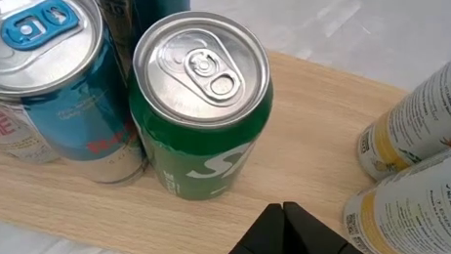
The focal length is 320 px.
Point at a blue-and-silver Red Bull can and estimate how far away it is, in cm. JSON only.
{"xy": [26, 46], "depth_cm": 10.5}
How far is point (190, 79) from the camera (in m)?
0.123
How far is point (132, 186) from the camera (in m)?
0.227
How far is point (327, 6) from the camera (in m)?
0.364
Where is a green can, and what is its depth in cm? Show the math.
Pixel: (202, 91)
Edge pixels: (130, 99), (270, 112)
Size in the image = √((270 - 130)² + (112 - 99)²) = 141 px
Actual size ≈ 5.8 cm
Distance = focal length × actual size / size in the image = 320 × 5.8 / 141 = 13.2 cm
